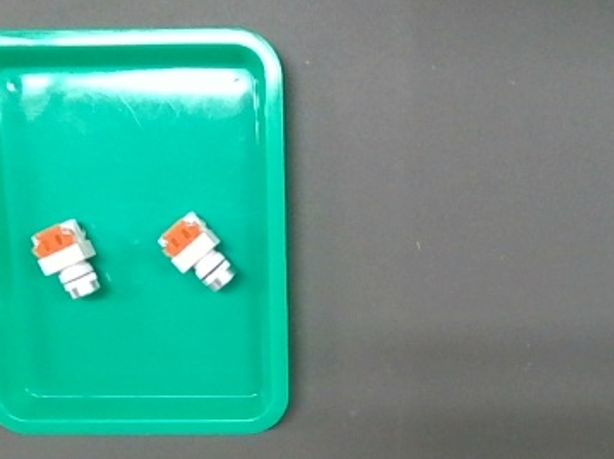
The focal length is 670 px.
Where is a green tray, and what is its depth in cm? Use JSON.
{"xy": [122, 131], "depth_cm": 55.1}
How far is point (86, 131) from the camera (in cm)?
55.1
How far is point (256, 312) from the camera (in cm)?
57.8
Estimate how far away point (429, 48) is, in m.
0.536
